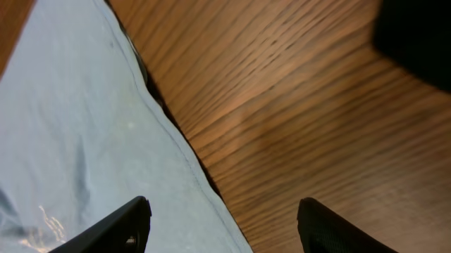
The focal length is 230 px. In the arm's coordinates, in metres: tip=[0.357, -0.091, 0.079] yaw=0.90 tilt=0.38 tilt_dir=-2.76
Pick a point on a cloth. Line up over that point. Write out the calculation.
Cloth: at (96, 151)
Spot straight below the gripper: (259, 146)
Offset right in the image: about -0.170 m
Offset up in the image: about -0.027 m
Image right, in the arm's axes = (cos(yaw), sin(yaw)) = (cos(0.90), sin(0.90)) = (0.622, 0.783)
Image up, in the arm's axes = (-sin(yaw), cos(yaw)) = (-0.783, 0.622)
Move = offset right * image right + offset up * image up = -0.170 * (0.622, 0.783) + (-0.027) * (-0.783, 0.622) = (-0.085, -0.150) m
Target = tip + move = (0.357, -0.091) + (-0.085, -0.150) = (0.272, -0.241) m
Distance to move = sqrt((-0.085)^2 + (-0.150)^2) = 0.172 m
Lined up before moving (within 0.02 m)? 0.172 >= 0.02, so no
